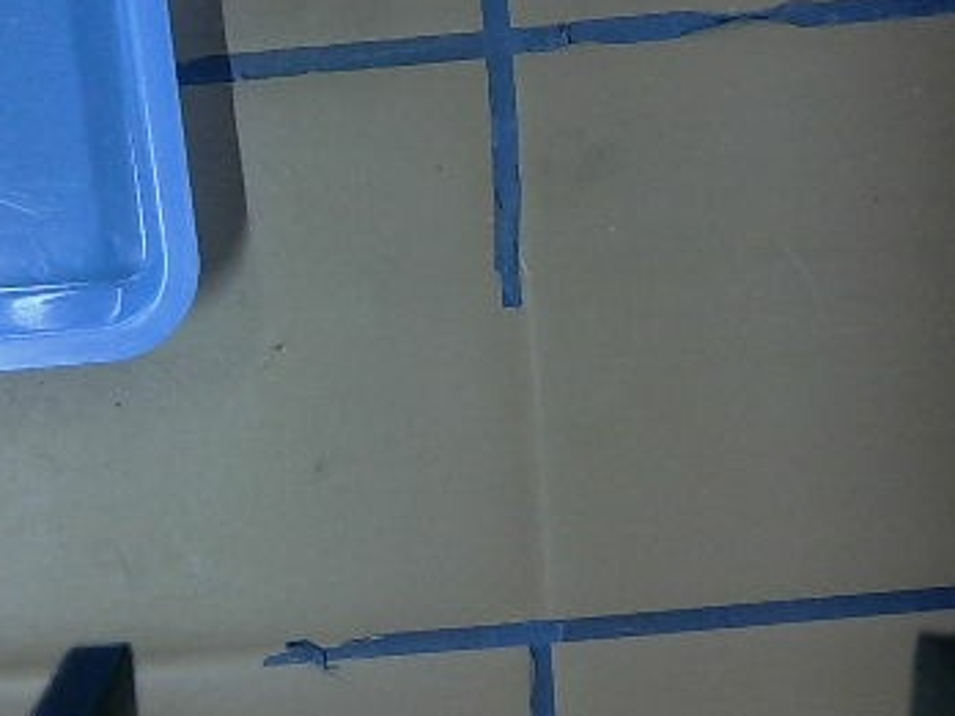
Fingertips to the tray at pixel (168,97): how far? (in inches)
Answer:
12.7
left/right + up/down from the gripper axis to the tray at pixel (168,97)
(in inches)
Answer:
left by 4.1, then up by 2.8
